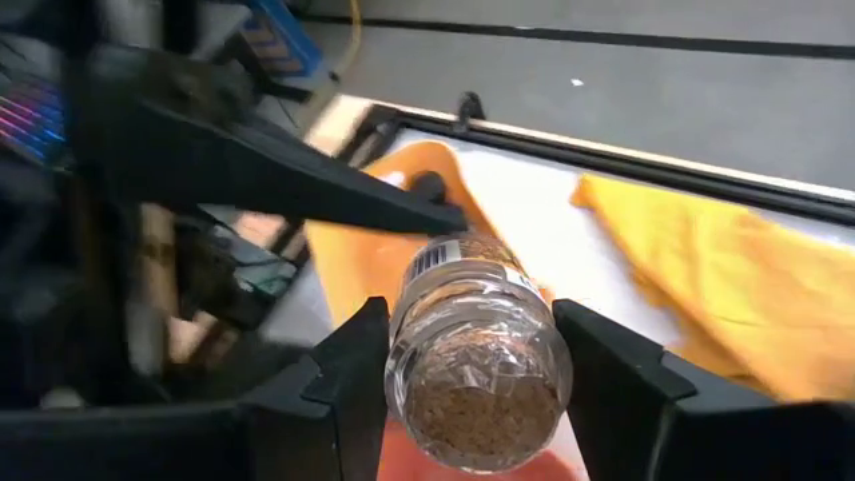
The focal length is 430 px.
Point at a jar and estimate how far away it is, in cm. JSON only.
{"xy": [478, 368], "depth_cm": 7.9}
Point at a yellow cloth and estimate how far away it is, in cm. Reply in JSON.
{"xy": [755, 285], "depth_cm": 38.1}
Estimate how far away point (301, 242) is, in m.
0.65
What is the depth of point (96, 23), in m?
0.10
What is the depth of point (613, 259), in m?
0.48
